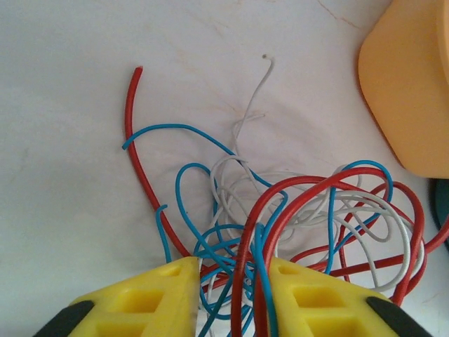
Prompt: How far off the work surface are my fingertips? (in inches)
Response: 1.8 in

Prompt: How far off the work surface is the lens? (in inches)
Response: 5.0 in

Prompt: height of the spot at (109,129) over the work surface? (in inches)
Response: 0.0 in

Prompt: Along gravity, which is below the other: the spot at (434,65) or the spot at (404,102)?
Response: the spot at (404,102)

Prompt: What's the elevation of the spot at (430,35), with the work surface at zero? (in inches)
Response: 2.2 in

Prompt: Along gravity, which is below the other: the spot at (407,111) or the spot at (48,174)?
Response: the spot at (48,174)

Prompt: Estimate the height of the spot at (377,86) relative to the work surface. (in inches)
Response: 0.7 in

